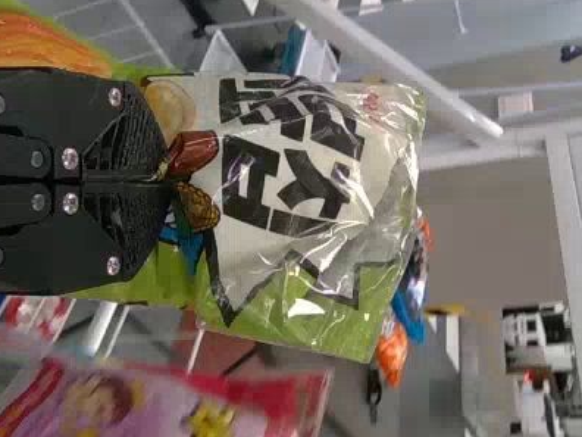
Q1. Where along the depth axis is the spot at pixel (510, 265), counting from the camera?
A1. 6.6 feet

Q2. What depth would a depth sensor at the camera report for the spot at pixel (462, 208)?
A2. 6.1 feet

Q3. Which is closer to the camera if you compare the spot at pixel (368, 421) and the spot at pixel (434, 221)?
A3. the spot at pixel (368, 421)

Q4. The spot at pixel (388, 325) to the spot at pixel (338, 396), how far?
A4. 0.8 feet

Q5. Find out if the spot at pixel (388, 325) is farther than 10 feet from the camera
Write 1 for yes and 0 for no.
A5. 0

